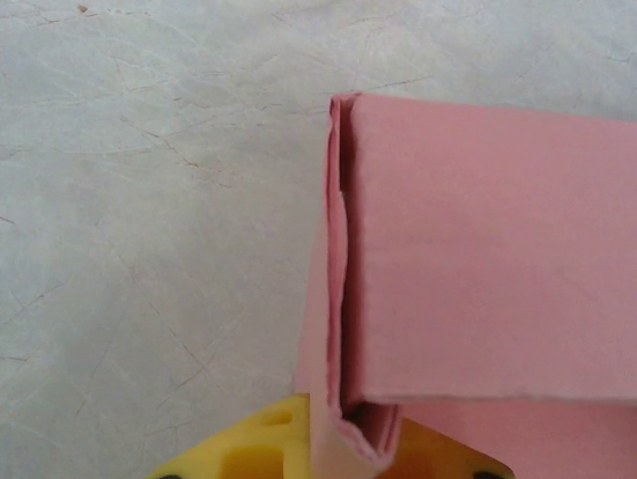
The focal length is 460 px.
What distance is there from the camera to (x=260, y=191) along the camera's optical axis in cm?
16.2

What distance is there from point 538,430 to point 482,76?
0.463ft

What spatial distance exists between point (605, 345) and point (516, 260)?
1.9cm

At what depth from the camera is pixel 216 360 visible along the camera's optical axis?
0.137 meters

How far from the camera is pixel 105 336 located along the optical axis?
0.137 m

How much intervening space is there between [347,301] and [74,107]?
0.489ft

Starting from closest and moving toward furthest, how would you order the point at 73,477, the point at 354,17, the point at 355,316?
1. the point at 355,316
2. the point at 73,477
3. the point at 354,17

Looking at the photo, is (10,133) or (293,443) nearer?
(293,443)

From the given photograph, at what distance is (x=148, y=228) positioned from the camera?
15.2 centimetres

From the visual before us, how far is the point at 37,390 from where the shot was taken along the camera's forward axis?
0.423 ft

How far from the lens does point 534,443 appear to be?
133 mm

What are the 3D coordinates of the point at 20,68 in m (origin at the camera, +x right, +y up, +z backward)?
(-0.113, 0.065, -0.173)

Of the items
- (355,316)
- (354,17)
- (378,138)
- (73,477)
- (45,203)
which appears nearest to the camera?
(355,316)

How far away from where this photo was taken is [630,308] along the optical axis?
0.250 ft

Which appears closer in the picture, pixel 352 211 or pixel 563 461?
pixel 352 211

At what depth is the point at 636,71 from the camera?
206 millimetres

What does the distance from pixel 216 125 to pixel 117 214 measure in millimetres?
49

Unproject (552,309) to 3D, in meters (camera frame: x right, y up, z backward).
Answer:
(0.038, -0.011, -0.073)

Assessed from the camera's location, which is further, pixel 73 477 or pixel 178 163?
pixel 178 163

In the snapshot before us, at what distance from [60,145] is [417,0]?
0.164 metres

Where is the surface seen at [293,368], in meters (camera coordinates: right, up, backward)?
(-0.008, -0.040, -0.139)

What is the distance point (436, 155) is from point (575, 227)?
30 mm

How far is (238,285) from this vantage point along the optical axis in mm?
148
